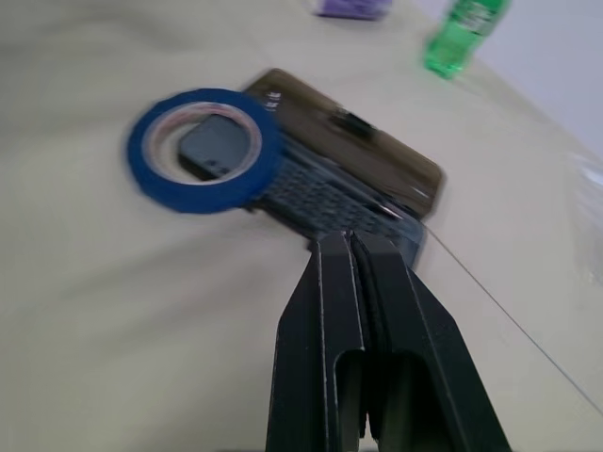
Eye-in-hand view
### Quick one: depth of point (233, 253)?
25.8 cm

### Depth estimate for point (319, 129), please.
36.2 cm

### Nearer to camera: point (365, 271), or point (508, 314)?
point (365, 271)

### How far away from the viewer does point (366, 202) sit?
30.8 cm

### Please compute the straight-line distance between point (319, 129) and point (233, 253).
16.7 cm

